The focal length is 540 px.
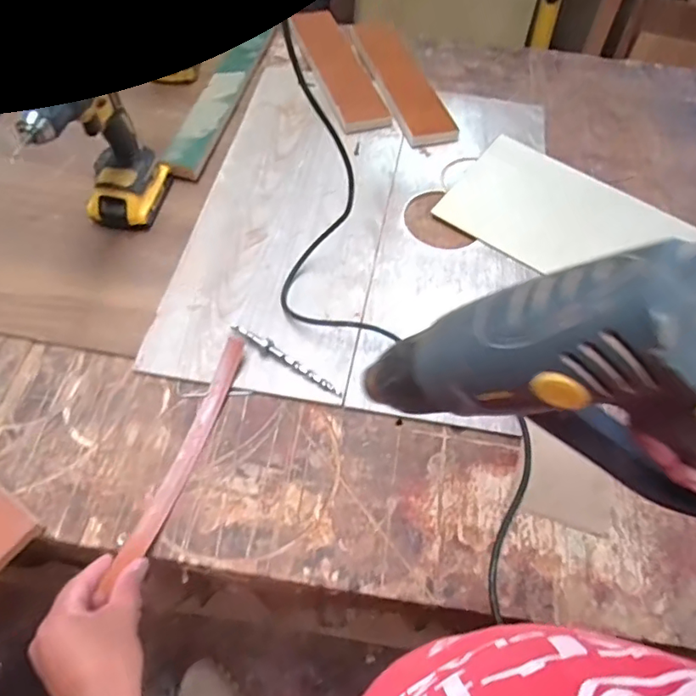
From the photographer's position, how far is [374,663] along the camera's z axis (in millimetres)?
1220

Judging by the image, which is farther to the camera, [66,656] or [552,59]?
[552,59]

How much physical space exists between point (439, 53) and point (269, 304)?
0.64 meters

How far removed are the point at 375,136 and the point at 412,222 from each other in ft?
0.61

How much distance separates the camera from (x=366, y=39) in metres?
0.97

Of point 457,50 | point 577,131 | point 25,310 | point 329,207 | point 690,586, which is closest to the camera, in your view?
point 690,586

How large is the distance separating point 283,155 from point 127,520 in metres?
0.55

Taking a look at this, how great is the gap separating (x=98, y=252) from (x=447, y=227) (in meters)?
0.47

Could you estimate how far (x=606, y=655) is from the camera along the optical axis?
0.28m

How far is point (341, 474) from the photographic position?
57.2cm

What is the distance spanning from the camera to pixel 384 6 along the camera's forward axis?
1678mm

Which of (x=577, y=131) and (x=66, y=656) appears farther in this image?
(x=577, y=131)

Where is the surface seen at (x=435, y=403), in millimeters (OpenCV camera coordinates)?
(58, 37, 357)

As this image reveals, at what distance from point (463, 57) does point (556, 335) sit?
0.91 m

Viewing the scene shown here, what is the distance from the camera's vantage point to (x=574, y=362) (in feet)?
0.85

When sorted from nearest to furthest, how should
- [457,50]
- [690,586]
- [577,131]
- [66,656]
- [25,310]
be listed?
[66,656] < [690,586] < [25,310] < [577,131] < [457,50]

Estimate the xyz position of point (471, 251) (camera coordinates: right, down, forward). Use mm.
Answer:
(169, -132, 736)

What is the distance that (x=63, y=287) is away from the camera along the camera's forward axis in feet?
2.21

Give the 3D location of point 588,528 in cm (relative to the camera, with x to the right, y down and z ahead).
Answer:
(24.8, 18.6, 55.5)

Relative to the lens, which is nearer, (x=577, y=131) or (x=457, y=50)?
(x=577, y=131)

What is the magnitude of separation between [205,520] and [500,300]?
388mm

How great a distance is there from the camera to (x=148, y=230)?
721 millimetres

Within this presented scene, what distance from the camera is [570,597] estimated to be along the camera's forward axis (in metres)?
0.52
